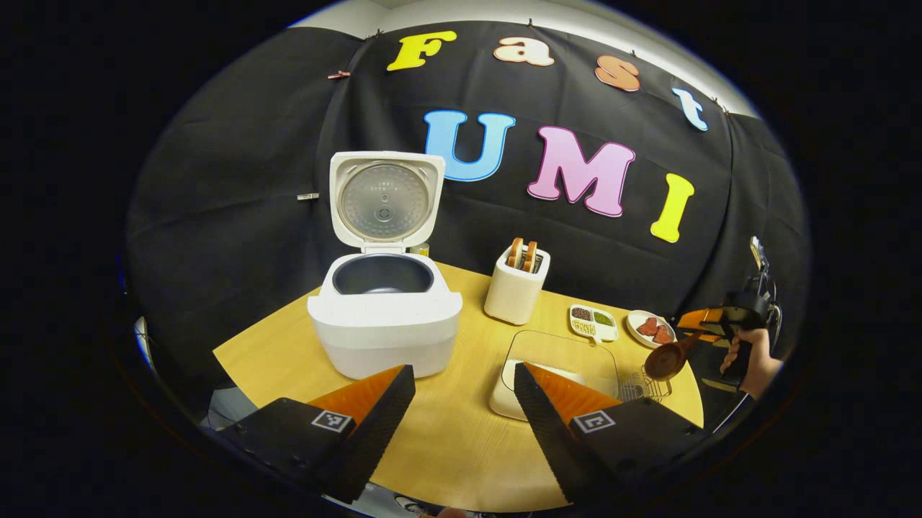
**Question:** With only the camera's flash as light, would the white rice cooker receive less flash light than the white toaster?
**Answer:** no

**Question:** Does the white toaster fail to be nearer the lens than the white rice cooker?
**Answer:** yes

